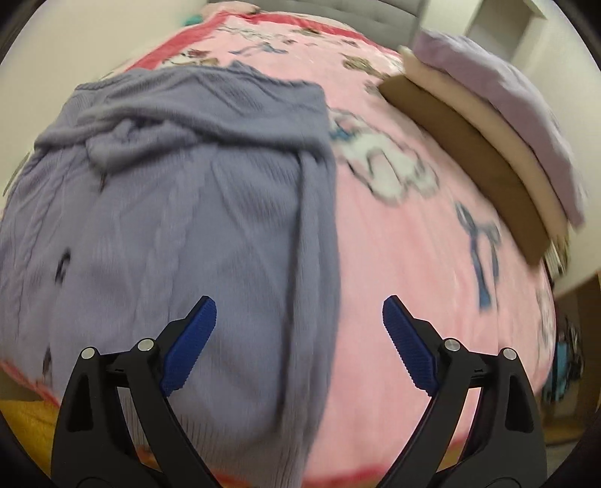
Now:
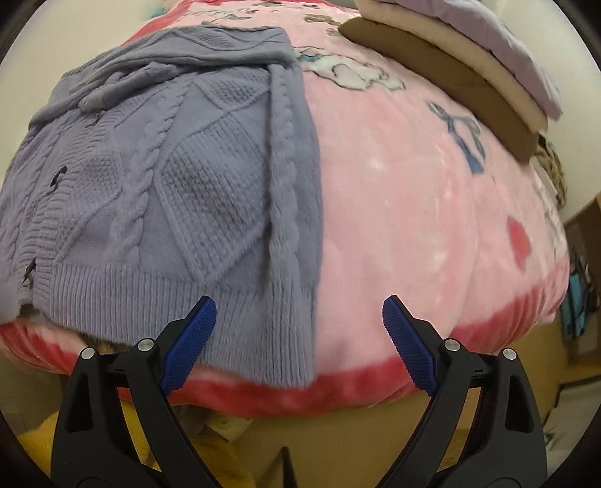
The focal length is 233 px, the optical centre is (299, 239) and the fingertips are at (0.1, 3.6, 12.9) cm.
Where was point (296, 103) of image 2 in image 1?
[325, 232]
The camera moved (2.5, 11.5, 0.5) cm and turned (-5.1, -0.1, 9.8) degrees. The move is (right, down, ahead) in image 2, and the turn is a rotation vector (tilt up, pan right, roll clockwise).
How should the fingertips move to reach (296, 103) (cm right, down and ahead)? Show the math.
Match in image 1: (325, 232)
Lens distortion: too large to triangulate
Depth by eye: about 20.9 cm
Right of the camera: about -0.3 cm
Down from the camera: about -14.0 cm
Offset = (right, down, depth) - fingertips = (-0.3, -14.0, 20.9) - (0.1, 3.6, 12.9) = (-0.4, -17.6, 8.0) cm
Between the fingers? no
